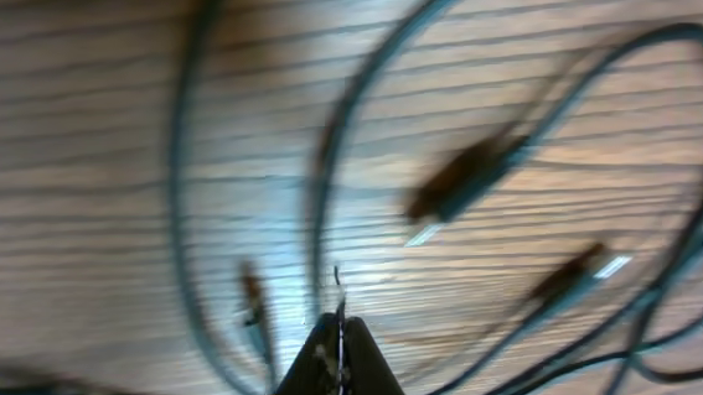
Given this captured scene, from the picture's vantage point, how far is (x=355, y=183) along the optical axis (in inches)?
5.10

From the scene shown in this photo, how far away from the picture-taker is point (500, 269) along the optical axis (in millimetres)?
164

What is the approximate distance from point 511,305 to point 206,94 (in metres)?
0.150

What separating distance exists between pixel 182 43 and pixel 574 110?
0.119m

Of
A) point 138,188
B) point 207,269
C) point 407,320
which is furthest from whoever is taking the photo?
point 407,320

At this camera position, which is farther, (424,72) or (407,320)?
(407,320)

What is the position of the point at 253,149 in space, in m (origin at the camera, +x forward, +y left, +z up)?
(0.117, 0.029, 0.014)

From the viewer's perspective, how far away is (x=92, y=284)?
0.434 feet

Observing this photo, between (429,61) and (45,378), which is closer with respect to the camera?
(429,61)

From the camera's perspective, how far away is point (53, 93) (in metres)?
0.099

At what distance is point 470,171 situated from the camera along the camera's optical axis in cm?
13.5

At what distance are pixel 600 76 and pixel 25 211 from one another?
0.582ft

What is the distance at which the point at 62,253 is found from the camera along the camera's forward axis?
0.407 ft

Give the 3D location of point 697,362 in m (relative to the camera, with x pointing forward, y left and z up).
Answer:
(0.239, -0.203, -0.097)

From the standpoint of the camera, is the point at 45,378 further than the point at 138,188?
Yes

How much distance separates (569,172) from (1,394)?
22.5 cm

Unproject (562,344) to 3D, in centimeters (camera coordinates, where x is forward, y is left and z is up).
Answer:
(20.2, -10.5, -7.4)

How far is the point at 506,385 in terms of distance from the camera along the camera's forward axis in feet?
0.702

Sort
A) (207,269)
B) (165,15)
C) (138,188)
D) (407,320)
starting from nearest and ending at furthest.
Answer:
(165,15) < (138,188) < (207,269) < (407,320)

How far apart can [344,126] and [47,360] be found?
0.458 ft

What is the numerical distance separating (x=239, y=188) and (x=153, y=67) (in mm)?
41

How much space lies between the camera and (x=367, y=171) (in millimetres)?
128

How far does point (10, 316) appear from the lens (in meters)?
0.133
